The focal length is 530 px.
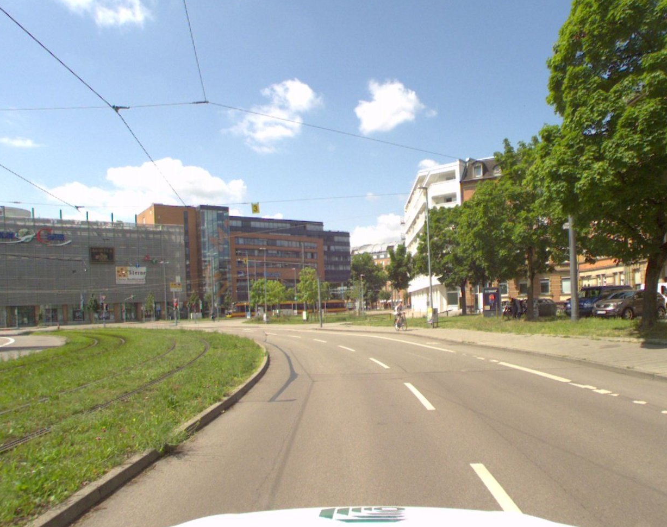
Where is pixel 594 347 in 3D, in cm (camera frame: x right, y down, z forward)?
(807, 256, 1573)

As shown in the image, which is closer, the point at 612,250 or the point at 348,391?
the point at 348,391

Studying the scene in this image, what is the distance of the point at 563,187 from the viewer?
44.5 feet

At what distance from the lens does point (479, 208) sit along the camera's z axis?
113ft

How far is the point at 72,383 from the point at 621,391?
11046 mm

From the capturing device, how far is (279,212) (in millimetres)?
22175

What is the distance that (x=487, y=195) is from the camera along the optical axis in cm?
3012

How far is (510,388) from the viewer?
9.91 metres

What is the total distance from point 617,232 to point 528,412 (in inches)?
475

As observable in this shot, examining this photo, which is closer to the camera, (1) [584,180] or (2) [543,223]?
(1) [584,180]

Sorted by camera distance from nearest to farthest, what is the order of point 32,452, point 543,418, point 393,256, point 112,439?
1. point 32,452
2. point 112,439
3. point 543,418
4. point 393,256

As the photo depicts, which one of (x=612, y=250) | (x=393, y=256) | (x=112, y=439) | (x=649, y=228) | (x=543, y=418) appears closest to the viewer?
(x=112, y=439)

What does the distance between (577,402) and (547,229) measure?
22.4 meters

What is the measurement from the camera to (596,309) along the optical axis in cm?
2681

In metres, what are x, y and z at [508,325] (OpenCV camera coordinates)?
(10.12, 3.57, 29.60)

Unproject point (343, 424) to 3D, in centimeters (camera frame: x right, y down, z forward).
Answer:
(16, 219, 709)

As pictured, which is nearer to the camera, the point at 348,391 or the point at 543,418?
the point at 543,418

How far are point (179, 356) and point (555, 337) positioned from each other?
46.6 ft

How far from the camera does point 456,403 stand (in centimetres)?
848

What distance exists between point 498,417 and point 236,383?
5401mm

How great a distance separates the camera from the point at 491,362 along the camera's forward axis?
14.8 meters

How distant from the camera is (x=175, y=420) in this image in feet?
21.6

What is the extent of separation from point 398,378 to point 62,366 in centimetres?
1087
